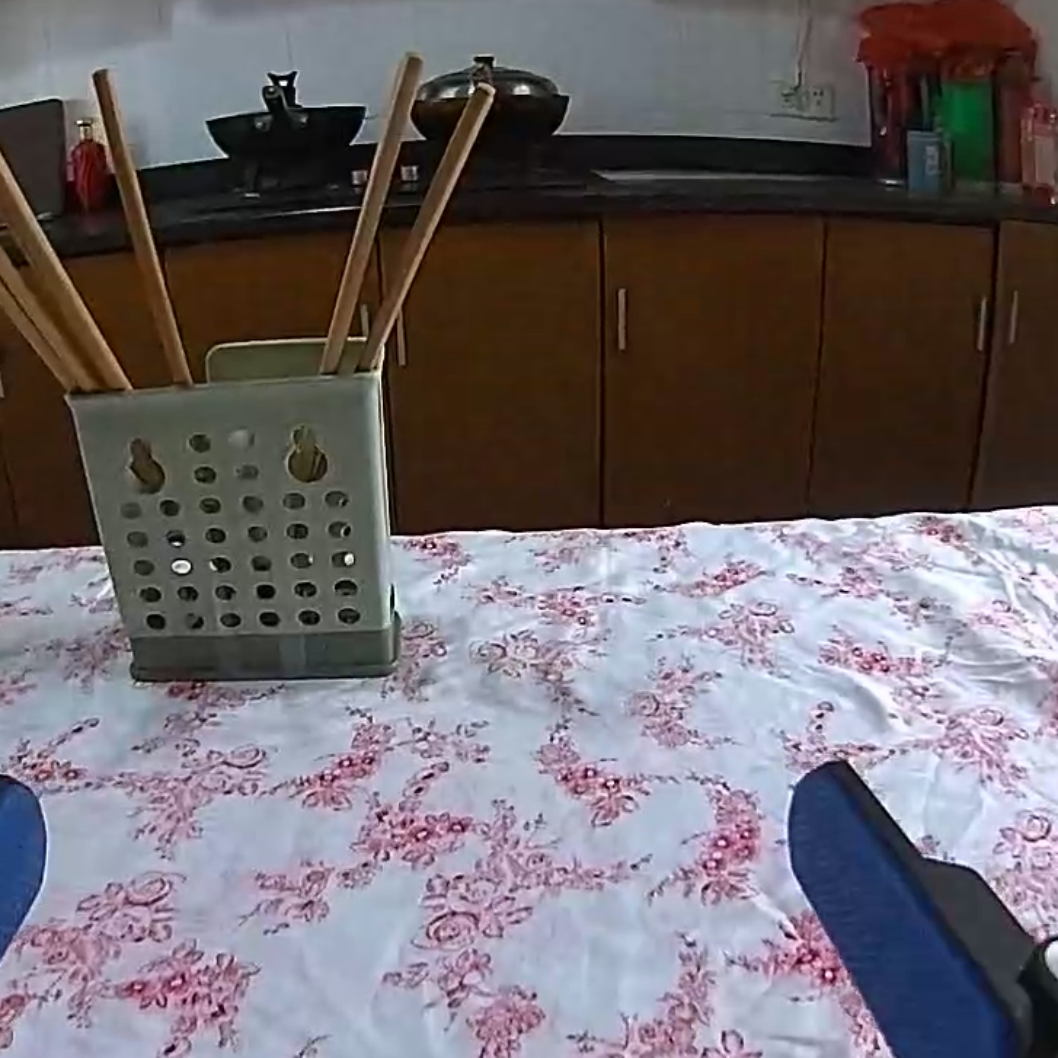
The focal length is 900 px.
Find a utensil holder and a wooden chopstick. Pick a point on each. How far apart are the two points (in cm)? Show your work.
Utensil holder: pixel (239, 496), depth ≈ 38.2 cm
Wooden chopstick: pixel (367, 227), depth ≈ 32.1 cm
Offset across the image ≈ 11.4 cm
Depth offset = 38.2 − 32.1 = 6.1 cm
Distance = √(offset across the image² + depth offset²) = √(11.4² + 6.1²) = 12.9 cm
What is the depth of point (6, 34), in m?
1.849
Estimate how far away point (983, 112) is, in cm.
161.5
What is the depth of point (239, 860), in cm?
30.6
